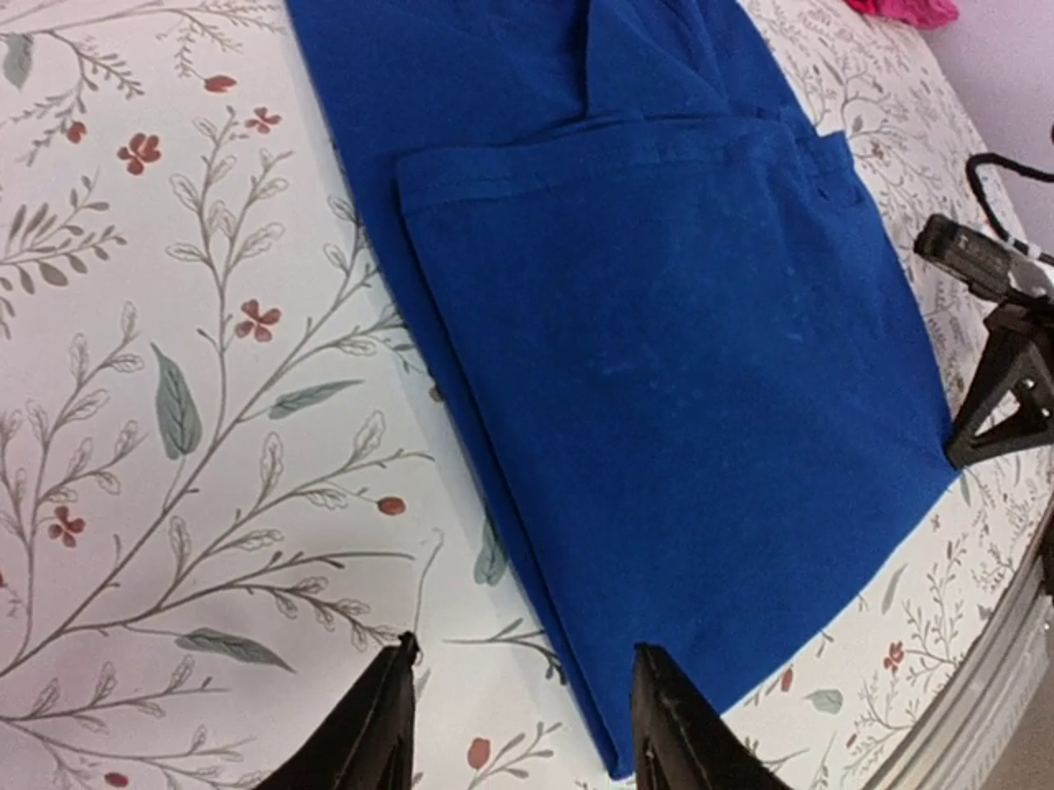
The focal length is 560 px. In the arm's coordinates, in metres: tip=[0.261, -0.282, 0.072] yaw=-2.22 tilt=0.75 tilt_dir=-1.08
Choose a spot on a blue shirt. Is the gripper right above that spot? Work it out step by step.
Blue shirt: at (659, 364)
Spot straight below the gripper: (438, 609)
Error right in the image ≈ 0.073 m
Error up in the image ≈ 0.079 m
Image right, in the arm's axes = (cos(yaw), sin(yaw)) = (cos(-2.22), sin(-2.22)) = (-0.605, -0.797)
Image up, in the arm's axes = (-sin(yaw), cos(yaw)) = (0.797, -0.605)
Move = error right × image right + error up × image up = 0.073 × (-0.605, -0.797) + 0.079 × (0.797, -0.605) = (0.019, -0.106) m
New position = tip + move = (0.261, -0.282) + (0.019, -0.106) = (0.280, -0.388) m
Distance to move = √(0.019² + (-0.106)²) = 0.108 m
Lined up (within 0.02 m)? 0.108 ≥ 0.02, so no
